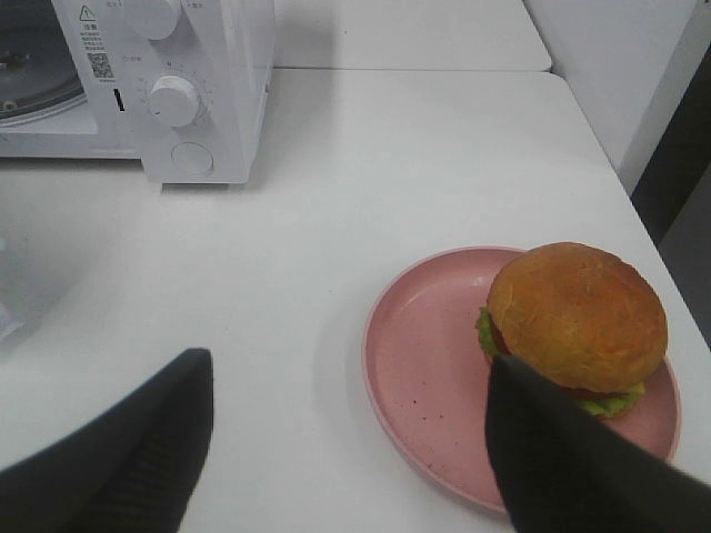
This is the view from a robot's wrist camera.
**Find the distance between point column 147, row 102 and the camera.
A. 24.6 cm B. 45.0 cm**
B. 45.0 cm

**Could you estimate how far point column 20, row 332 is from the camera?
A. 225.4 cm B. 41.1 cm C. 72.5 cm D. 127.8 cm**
B. 41.1 cm

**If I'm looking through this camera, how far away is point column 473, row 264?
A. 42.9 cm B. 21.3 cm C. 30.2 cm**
A. 42.9 cm

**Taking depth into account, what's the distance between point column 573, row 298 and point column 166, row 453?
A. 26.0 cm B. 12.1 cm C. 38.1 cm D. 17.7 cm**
A. 26.0 cm

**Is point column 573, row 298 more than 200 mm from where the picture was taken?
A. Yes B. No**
A. Yes

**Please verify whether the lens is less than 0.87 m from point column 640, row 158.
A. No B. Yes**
B. Yes

